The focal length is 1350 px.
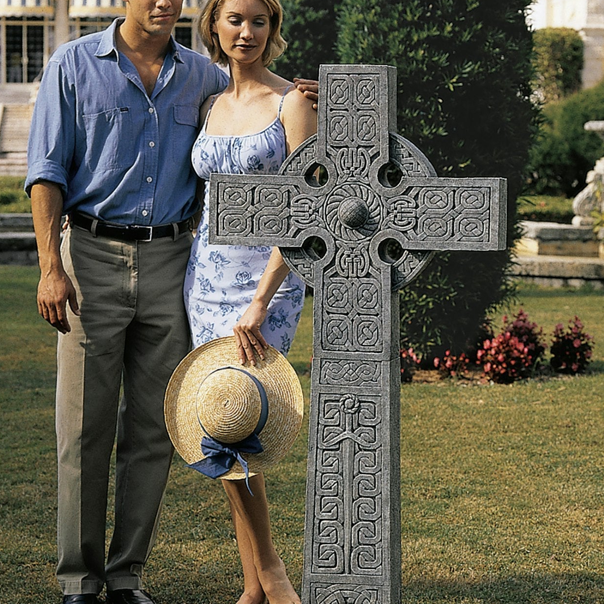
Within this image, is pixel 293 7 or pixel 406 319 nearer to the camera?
pixel 406 319

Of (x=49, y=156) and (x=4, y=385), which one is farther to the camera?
(x=4, y=385)

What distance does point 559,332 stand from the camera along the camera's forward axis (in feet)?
28.1

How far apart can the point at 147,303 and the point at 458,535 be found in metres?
1.56

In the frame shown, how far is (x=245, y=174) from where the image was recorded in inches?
132

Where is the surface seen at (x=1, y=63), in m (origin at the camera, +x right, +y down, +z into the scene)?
(-9.03, -7.14, 41.27)

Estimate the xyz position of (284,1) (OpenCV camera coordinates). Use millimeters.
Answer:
(-182, -3192, 14558)

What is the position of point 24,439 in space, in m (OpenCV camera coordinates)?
(-1.38, 0.69, 6.74)

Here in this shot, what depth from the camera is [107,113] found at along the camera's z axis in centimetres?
413

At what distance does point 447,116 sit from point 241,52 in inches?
187

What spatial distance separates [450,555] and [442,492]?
2.95ft

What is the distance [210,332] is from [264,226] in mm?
889

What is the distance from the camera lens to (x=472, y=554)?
470 cm

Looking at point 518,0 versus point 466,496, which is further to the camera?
point 518,0

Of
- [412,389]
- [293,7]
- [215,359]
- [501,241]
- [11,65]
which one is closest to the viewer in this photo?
[501,241]

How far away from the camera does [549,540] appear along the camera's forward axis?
4.87 m

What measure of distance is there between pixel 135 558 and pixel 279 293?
0.95m

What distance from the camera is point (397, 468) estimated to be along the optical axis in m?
3.08

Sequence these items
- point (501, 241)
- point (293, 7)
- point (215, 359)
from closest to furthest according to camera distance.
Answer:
point (501, 241) < point (215, 359) < point (293, 7)

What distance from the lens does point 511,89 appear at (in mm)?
8627

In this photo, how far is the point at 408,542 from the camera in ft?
16.0

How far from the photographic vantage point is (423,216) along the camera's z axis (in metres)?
3.08

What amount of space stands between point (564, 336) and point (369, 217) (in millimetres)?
5689
